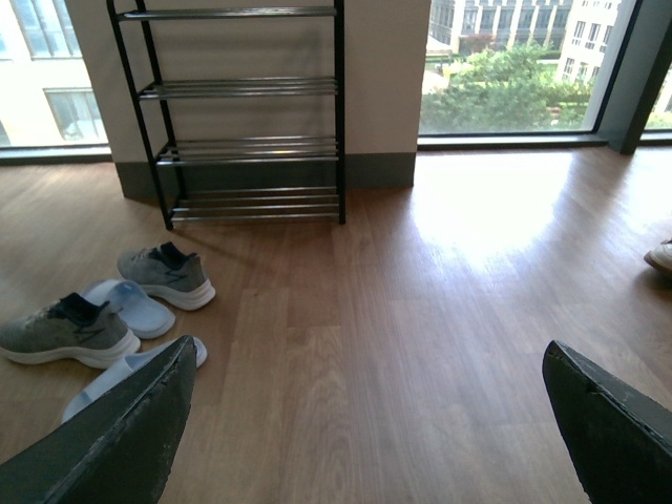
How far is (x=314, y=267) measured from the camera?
1014 millimetres

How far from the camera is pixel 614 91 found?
1.572m

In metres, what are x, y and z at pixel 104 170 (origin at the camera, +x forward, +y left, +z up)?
(1.532, 0.855, 0.319)

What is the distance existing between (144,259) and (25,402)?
1.067ft

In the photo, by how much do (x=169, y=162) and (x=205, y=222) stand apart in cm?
22.0

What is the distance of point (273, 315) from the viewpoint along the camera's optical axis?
0.872 metres

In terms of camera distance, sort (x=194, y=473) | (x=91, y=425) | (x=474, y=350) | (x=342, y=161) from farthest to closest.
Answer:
(x=342, y=161)
(x=474, y=350)
(x=194, y=473)
(x=91, y=425)

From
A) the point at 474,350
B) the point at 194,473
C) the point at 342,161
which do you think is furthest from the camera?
the point at 342,161

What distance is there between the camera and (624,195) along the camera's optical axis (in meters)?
1.354

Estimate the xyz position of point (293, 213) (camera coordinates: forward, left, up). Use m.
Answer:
(1.243, 0.127, 0.129)

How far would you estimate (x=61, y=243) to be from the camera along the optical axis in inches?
43.74

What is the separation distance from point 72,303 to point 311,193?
78.8 centimetres

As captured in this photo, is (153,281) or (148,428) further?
(153,281)

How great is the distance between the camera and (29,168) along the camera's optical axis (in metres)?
1.550

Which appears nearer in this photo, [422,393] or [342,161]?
[422,393]

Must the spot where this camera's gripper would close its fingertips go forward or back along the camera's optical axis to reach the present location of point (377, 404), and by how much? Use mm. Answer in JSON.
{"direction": "forward", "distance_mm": 589}

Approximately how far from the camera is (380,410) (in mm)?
681

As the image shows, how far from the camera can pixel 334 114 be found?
48.44 inches

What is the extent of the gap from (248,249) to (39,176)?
0.964 m

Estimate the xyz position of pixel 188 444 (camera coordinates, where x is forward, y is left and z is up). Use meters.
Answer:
(0.632, 0.225, -0.286)

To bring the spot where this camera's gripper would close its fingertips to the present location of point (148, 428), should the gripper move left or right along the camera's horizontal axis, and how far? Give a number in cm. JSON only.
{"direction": "left", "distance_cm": 4.3}

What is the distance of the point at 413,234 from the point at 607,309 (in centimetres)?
48.3

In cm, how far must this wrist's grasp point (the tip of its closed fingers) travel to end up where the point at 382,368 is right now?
67.9

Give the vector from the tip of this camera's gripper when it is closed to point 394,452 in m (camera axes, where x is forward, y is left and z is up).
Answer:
(0.520, -0.078, -0.268)

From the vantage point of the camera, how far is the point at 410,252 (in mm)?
1067

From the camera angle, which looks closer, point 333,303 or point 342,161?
point 333,303

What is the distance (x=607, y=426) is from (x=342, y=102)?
112.6cm
